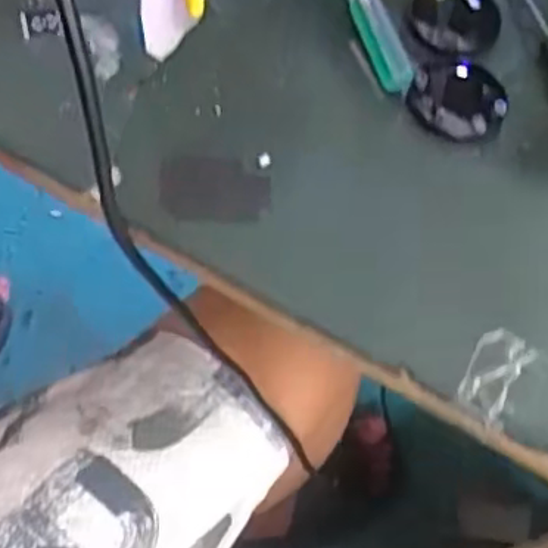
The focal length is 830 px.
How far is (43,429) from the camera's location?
0.48 m

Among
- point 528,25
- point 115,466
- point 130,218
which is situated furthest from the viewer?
point 115,466

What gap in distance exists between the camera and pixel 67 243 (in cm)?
107.7

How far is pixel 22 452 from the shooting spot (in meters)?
0.47

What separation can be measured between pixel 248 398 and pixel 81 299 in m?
0.67

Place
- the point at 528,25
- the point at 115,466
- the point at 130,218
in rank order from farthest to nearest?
the point at 115,466 → the point at 528,25 → the point at 130,218

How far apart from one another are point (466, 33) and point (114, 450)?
0.921 feet

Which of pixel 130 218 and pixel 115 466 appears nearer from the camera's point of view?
pixel 130 218

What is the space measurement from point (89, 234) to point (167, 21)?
2.541 ft

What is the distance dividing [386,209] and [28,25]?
0.16m

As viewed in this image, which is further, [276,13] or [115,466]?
[115,466]

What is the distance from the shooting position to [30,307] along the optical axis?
109.9 centimetres

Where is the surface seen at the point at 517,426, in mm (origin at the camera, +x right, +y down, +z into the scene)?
(79, 49, 270)

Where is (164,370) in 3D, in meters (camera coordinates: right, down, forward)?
(-0.062, 0.054, 0.478)

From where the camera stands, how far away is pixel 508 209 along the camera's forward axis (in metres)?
0.30

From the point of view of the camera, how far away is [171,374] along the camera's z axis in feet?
1.56

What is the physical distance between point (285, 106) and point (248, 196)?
0.04 meters

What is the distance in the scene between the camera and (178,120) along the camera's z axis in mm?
309

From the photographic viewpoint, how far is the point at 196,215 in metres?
0.30

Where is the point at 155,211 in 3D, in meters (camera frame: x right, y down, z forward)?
(-0.042, -0.023, 0.296)

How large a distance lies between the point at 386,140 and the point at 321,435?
0.984ft

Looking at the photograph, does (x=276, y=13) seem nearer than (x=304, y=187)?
No

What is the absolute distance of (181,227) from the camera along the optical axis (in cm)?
29.5
